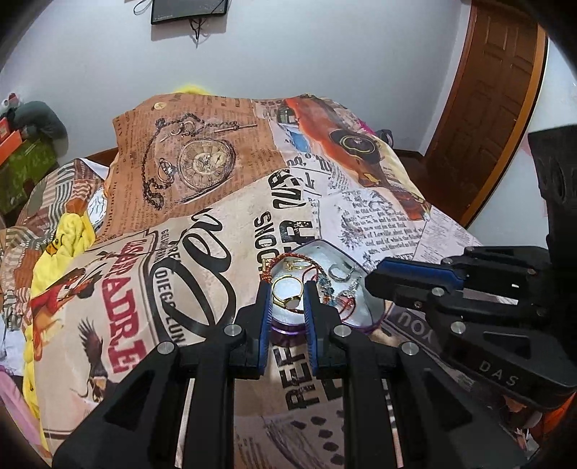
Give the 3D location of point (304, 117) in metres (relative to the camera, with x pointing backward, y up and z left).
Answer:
(-0.625, 0.359, -0.049)

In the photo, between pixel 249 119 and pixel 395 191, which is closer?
pixel 395 191

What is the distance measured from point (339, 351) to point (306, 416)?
9.4 centimetres

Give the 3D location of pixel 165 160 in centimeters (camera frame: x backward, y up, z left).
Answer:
(-39.1, 15.0, 25.6)

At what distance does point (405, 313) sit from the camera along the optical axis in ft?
0.61

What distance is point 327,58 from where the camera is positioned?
1057 mm

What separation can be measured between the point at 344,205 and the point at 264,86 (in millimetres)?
1198

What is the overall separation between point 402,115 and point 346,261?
1914 mm

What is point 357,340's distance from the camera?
0.238 ft

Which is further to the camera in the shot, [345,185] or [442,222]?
[345,185]

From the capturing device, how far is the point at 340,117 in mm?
623

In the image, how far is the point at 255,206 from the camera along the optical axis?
0.901 feet

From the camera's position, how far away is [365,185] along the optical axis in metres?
0.47

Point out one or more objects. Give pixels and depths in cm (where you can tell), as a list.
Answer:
- gold ring [286, 290]
- small purple tin [374, 306]: 16.0 cm
- wooden door [494, 90]
- yellow cloth [68, 231]
- bedspread [216, 224]: 26.4 cm

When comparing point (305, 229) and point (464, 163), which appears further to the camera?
point (464, 163)

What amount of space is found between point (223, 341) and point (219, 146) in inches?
17.97

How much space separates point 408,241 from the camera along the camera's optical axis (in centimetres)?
26.4

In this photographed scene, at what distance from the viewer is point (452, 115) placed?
53.91 inches
